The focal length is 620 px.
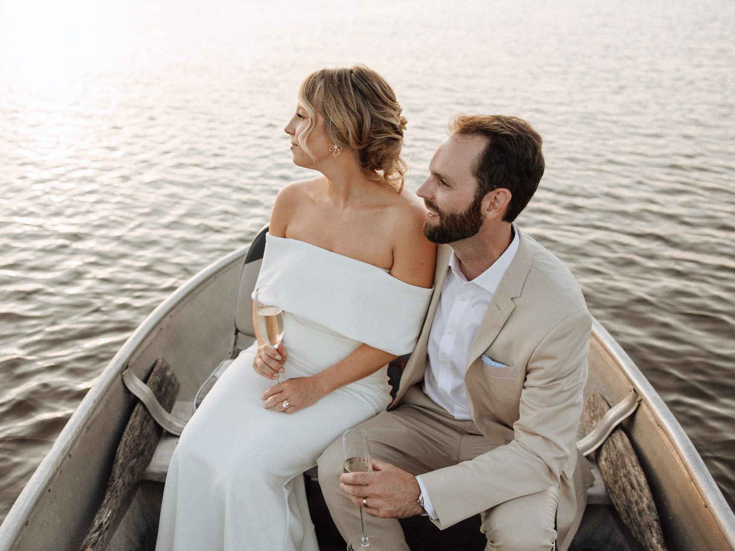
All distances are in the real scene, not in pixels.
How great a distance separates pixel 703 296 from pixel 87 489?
210 inches

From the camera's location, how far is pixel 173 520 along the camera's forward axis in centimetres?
236

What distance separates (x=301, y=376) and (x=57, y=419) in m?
2.55

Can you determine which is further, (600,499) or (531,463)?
(600,499)

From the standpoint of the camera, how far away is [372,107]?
2428mm

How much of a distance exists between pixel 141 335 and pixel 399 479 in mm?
1723

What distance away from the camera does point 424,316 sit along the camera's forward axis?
258 centimetres

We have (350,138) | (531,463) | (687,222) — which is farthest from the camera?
(687,222)

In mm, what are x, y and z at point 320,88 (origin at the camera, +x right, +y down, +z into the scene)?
(-181, -722, 2389)

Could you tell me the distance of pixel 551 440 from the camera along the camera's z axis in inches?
82.6

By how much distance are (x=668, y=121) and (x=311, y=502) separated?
33.0 feet

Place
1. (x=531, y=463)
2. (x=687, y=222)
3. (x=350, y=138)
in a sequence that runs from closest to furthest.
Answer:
(x=531, y=463), (x=350, y=138), (x=687, y=222)

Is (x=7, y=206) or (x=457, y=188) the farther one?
(x=7, y=206)

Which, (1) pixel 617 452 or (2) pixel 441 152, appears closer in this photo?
(2) pixel 441 152

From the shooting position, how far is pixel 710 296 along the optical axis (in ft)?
18.8

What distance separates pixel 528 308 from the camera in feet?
7.07

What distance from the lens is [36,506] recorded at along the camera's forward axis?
210 cm

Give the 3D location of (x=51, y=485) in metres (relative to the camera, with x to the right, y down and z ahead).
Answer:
(-1.14, 0.75, 2.22)

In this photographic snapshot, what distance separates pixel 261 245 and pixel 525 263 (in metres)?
1.65

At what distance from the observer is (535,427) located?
6.93ft

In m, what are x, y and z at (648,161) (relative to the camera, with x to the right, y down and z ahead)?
(3.99, -1.63, 8.86)

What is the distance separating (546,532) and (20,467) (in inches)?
134

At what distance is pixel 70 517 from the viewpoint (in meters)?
2.34
